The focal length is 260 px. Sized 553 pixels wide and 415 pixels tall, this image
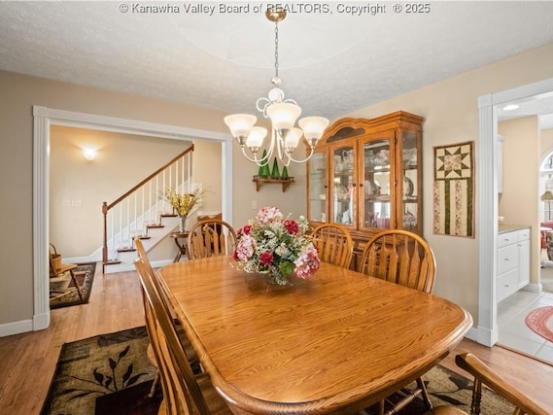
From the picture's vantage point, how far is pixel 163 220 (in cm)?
514

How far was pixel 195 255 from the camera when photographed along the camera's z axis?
7.65ft

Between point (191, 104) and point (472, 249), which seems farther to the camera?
point (191, 104)

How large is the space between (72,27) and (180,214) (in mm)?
3553

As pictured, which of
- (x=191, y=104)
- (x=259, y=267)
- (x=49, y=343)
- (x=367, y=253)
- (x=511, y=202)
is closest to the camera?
(x=259, y=267)

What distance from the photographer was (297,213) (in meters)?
4.19

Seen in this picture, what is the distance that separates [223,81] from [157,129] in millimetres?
1027

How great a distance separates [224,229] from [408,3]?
9.91 feet

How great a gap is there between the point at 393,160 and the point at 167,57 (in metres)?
2.19

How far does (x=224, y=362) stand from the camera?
78 cm

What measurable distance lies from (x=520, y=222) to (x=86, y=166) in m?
7.31

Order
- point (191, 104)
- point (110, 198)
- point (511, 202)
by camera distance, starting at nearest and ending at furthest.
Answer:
point (191, 104) → point (511, 202) → point (110, 198)

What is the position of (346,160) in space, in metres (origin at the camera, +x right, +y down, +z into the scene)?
(0.82, -0.55, 3.12)

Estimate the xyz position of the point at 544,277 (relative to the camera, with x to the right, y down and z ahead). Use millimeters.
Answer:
(4158, 1085, 4147)

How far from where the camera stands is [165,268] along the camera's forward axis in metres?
1.84

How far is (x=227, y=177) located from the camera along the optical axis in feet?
11.4

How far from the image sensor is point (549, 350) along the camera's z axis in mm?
2184

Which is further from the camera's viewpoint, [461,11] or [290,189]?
[290,189]

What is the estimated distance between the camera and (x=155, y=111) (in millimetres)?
2969

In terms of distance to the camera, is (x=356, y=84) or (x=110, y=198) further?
(x=110, y=198)

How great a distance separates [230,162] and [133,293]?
7.14 ft

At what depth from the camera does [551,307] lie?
3025mm

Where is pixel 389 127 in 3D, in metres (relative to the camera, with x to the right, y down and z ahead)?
(1.10, -0.78, 2.59)
